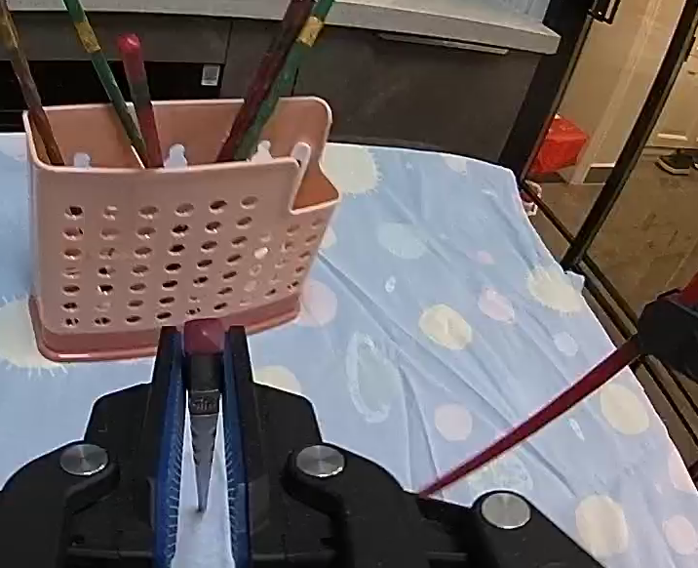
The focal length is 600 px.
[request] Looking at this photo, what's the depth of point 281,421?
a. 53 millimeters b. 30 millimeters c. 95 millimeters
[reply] c
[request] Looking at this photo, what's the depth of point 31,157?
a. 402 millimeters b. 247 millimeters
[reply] b
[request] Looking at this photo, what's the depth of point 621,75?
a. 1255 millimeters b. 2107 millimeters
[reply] b
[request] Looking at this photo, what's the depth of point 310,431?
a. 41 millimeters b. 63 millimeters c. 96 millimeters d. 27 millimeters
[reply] c
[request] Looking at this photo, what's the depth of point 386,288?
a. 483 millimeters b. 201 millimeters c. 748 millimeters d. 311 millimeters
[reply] a
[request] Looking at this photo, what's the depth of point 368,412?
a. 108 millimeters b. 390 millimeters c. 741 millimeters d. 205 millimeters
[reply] b
